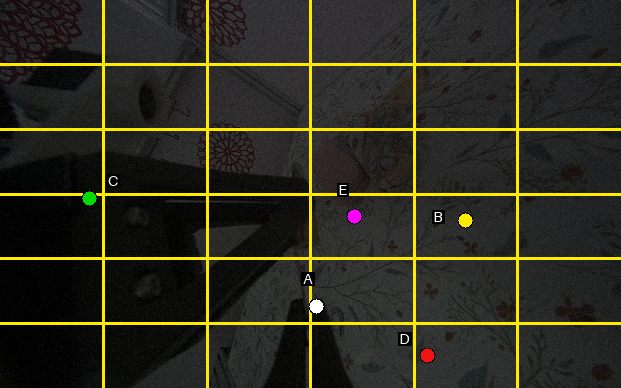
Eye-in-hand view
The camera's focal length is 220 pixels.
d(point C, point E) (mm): 313
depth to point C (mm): 64
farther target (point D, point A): point D
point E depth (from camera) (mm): 344
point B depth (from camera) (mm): 212
